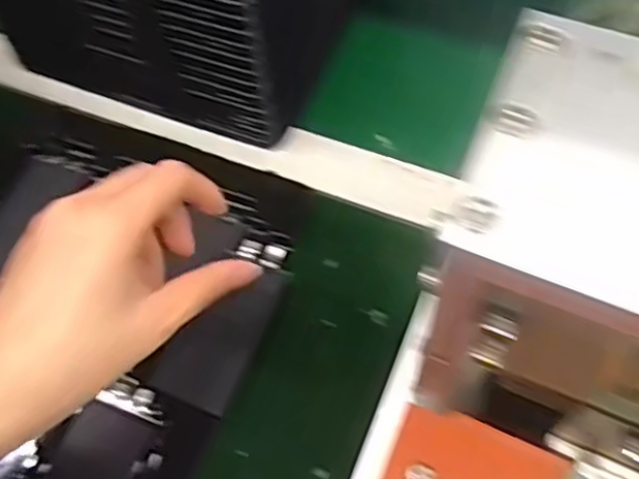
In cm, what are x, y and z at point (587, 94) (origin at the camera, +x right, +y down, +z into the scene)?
(7.0, -3.9, 18.3)

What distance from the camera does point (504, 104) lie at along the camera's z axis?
0.18 m

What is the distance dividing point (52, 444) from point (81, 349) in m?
0.13

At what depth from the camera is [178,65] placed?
1.407ft

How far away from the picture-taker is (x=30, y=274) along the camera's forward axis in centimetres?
29.8

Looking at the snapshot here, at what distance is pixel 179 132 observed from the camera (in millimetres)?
464

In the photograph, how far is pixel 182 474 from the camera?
1.291ft

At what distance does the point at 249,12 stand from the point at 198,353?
0.608 feet

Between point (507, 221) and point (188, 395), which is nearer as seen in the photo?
point (507, 221)

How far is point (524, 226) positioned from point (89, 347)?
197 mm

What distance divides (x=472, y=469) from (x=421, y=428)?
0.072ft

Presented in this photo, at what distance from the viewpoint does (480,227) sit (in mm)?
168

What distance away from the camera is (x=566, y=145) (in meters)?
0.18

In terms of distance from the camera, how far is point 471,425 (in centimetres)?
27.6

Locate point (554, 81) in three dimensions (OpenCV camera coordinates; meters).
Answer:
(0.063, -0.043, 0.185)

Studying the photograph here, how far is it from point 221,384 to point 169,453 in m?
0.05

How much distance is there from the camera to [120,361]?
310mm

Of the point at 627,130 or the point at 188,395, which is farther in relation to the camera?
the point at 188,395

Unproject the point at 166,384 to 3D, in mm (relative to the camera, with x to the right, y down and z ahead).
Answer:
(-82, 74, 391)

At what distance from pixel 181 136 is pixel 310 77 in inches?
3.84
